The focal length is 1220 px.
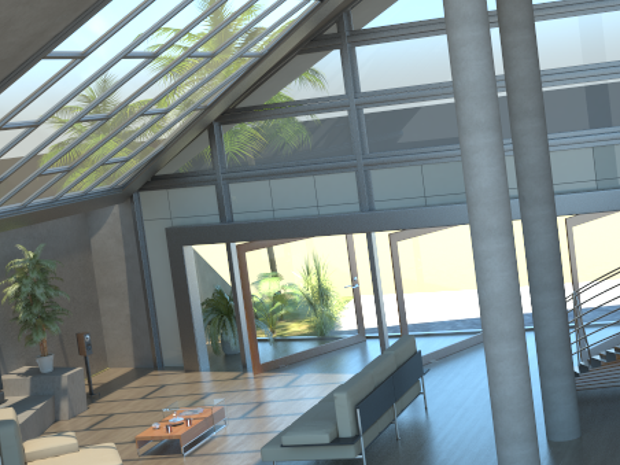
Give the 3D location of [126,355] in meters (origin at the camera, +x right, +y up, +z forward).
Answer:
(-2.97, -2.01, 20.33)

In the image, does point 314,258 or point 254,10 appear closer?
point 254,10

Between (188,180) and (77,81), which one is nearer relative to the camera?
(77,81)

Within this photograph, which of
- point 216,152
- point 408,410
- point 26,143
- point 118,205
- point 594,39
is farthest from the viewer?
point 118,205

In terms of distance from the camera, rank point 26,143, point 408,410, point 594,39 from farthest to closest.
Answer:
point 594,39 → point 408,410 → point 26,143

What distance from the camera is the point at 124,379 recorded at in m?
19.5

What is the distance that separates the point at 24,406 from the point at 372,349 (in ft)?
17.5

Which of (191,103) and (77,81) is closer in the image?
(77,81)

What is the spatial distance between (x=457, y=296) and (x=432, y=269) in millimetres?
717

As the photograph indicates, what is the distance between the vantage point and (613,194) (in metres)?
16.0

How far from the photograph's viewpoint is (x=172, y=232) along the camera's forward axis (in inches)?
750

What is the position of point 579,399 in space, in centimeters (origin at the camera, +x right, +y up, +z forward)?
(322, -201, 1440)

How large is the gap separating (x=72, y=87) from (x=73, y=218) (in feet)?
23.0

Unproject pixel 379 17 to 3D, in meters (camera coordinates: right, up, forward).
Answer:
(0.98, 3.05, 17.13)

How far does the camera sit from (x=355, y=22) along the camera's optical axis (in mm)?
17292

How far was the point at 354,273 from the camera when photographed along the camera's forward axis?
1966cm

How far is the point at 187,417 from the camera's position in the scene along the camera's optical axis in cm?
1490

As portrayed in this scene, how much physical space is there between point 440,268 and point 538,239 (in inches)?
203

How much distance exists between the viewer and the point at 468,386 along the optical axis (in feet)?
52.0

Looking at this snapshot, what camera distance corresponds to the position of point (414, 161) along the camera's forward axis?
1722 centimetres

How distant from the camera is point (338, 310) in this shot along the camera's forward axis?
766 inches

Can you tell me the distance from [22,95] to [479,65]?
4.82m

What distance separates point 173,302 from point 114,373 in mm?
1552
